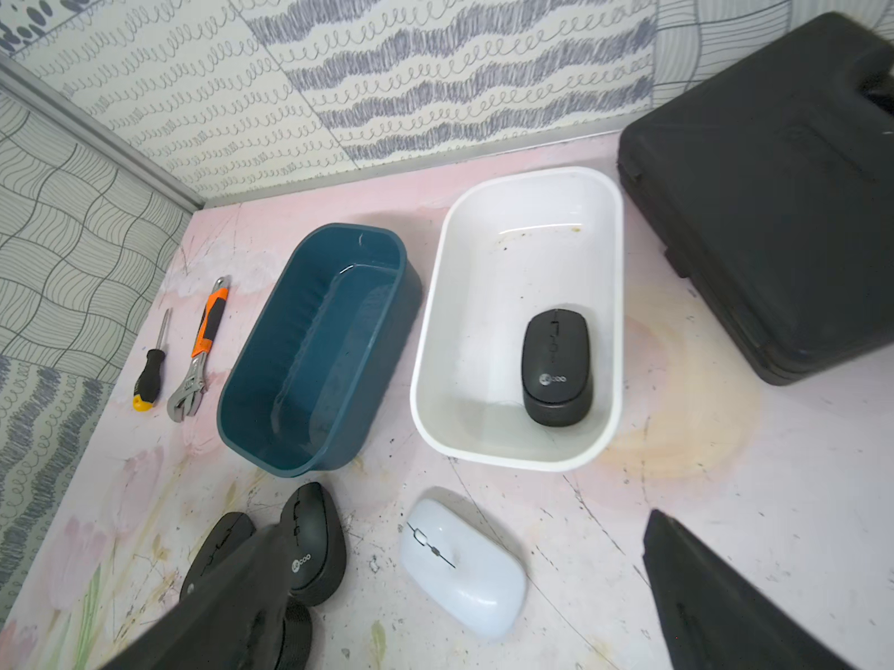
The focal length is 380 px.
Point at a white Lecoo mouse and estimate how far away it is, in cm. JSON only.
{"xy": [456, 564], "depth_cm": 28.8}
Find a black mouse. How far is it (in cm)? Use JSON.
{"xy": [310, 524], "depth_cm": 34.2}
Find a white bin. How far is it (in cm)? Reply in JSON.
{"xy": [531, 240], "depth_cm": 39.7}
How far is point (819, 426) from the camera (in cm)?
25.9
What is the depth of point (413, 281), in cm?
38.6
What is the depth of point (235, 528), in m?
0.383
